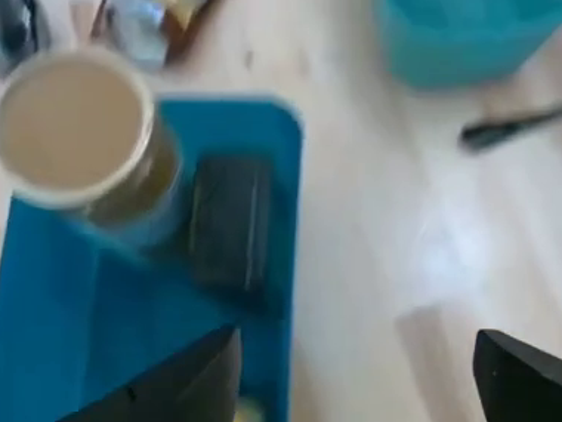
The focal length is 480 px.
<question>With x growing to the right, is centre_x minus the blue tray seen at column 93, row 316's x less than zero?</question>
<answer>no</answer>
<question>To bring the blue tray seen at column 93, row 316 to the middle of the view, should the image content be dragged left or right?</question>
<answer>right</answer>
